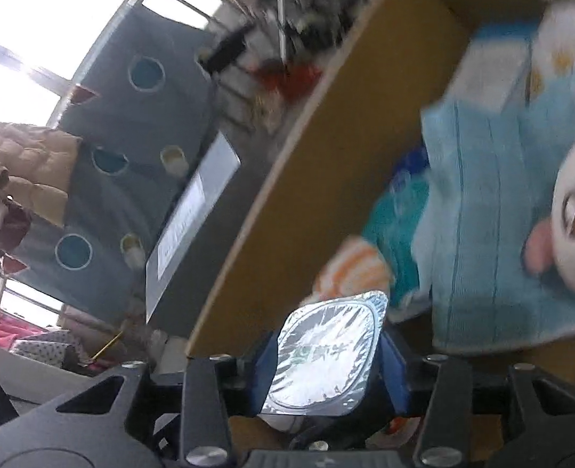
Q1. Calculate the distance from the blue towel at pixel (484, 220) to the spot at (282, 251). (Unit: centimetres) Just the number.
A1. 14

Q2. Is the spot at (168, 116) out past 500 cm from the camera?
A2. No

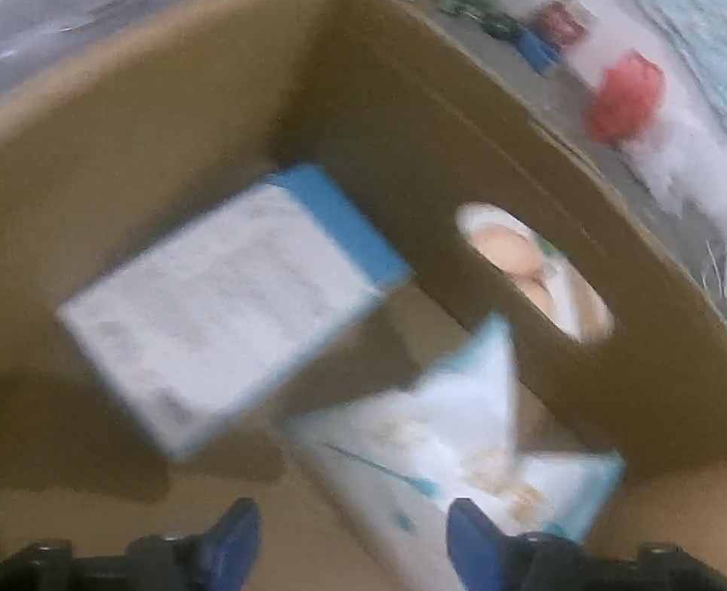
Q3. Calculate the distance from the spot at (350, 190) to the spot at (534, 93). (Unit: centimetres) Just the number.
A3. 132

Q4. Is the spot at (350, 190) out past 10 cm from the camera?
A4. Yes

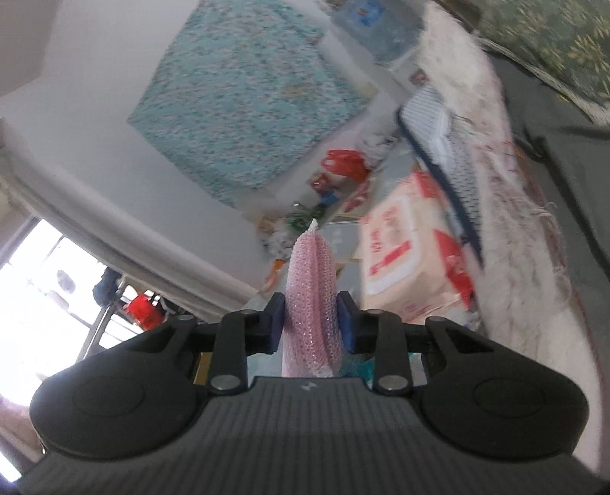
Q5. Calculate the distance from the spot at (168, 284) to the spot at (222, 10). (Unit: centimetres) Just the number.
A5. 179

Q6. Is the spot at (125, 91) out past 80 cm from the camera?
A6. Yes

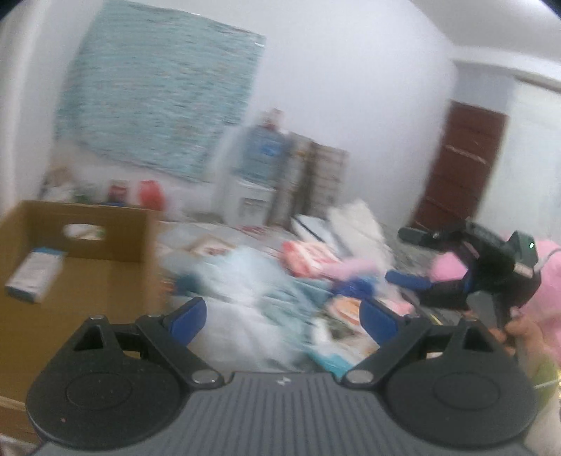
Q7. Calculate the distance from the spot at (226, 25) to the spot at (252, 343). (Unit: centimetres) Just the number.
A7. 202

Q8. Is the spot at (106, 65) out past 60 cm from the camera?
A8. Yes

